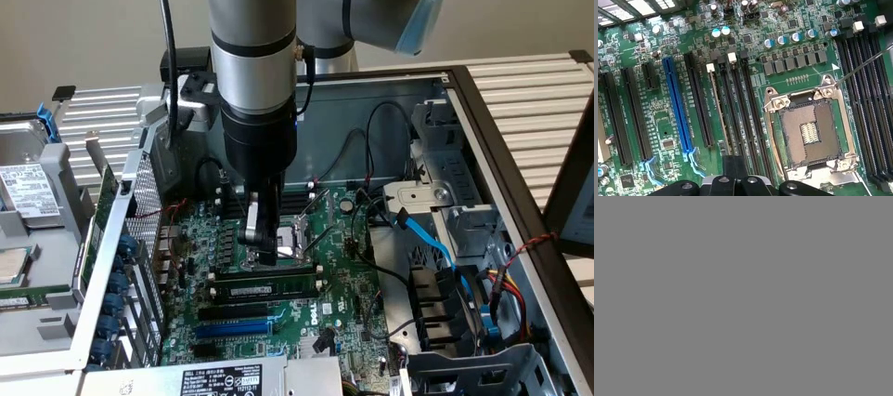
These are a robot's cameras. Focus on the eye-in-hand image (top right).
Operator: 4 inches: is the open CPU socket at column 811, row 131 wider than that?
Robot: No.
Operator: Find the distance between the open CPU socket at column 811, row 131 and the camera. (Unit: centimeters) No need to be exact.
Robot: 22 centimeters.
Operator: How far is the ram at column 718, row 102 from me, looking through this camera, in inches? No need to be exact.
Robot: 8 inches.
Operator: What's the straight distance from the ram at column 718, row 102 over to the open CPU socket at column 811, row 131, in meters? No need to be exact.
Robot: 0.09 meters.
